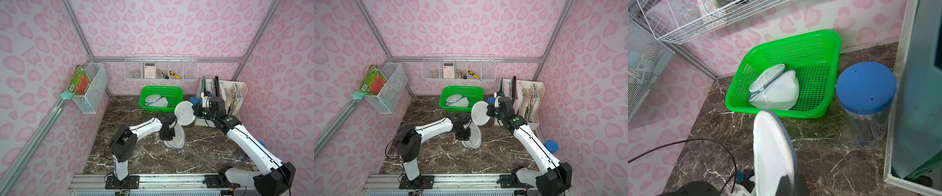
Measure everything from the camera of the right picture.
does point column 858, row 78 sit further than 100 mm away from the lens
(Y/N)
Y
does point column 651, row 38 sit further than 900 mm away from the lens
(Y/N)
N
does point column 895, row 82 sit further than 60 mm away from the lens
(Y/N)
Y
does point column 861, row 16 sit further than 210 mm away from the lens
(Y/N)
Y
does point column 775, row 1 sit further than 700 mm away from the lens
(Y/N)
N
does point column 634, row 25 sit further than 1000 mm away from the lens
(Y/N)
N
